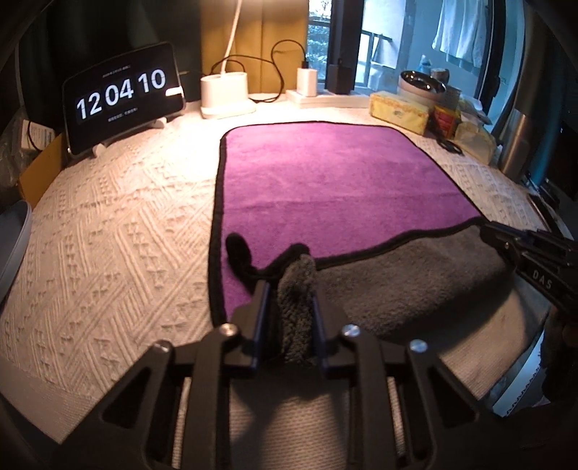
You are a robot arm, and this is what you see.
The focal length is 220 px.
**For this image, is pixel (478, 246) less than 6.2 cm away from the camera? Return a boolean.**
false

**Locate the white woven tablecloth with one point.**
(108, 224)

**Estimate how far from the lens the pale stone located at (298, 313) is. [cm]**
can't see any pale stone

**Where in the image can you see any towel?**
(325, 173)

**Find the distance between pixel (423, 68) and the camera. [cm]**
38.2 cm

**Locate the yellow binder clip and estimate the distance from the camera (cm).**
not in view

